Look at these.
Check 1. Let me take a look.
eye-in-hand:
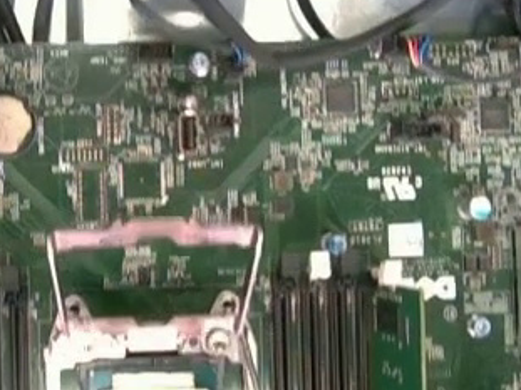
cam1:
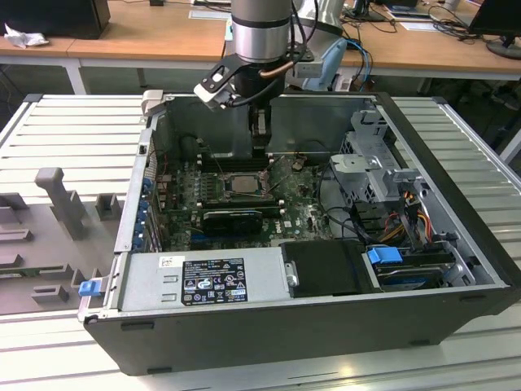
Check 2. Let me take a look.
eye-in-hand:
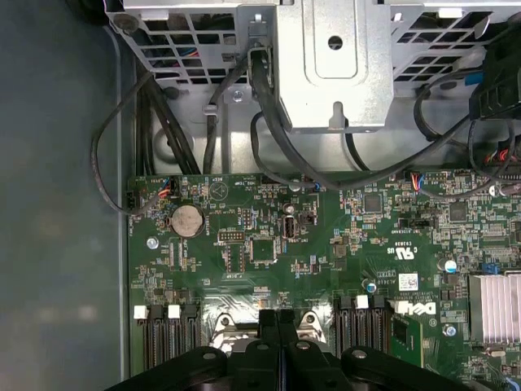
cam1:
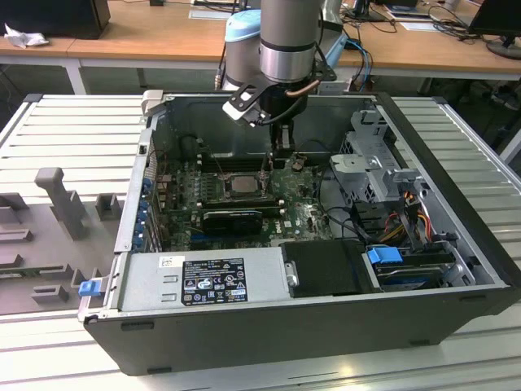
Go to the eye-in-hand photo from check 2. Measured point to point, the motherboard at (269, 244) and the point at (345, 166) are 77 millimetres apart.
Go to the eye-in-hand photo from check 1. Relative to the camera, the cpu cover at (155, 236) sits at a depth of 236 millimetres.
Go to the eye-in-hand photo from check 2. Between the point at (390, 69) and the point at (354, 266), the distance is 126 millimetres.
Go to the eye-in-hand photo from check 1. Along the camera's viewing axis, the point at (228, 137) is 243 millimetres out.
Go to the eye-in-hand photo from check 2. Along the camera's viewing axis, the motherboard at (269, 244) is 212 millimetres out.
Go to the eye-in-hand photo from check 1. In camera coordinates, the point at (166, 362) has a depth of 231 millimetres.
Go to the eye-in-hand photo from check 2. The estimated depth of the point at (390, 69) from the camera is 134 millimetres.
